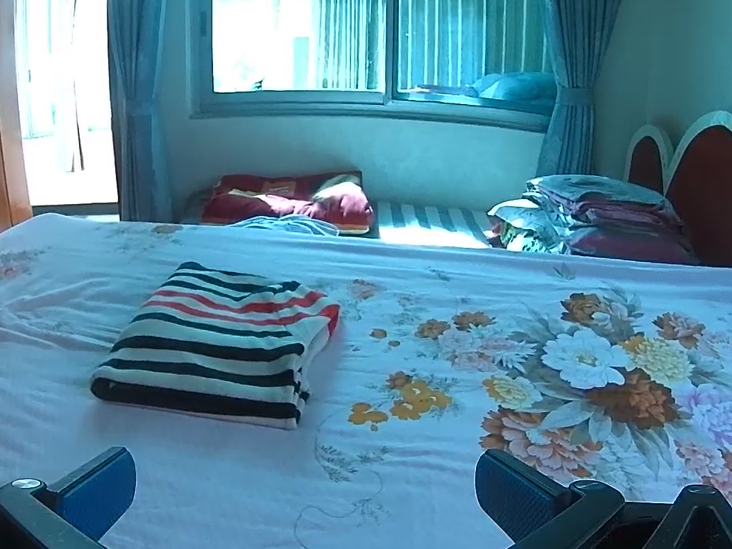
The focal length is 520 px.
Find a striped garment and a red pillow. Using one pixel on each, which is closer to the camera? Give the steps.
Striped garment: pixel (221, 344), depth ~ 54.7 cm
Red pillow: pixel (336, 200), depth ~ 185.3 cm
Comparison: 54.7 < 185.3
Closer to the camera: striped garment
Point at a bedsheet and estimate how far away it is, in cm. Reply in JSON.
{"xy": [645, 379], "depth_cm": 54.7}
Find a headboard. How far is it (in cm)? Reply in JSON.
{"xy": [718, 181], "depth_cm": 127.0}
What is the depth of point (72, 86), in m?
3.530
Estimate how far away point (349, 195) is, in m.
1.869
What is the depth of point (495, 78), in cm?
205.9
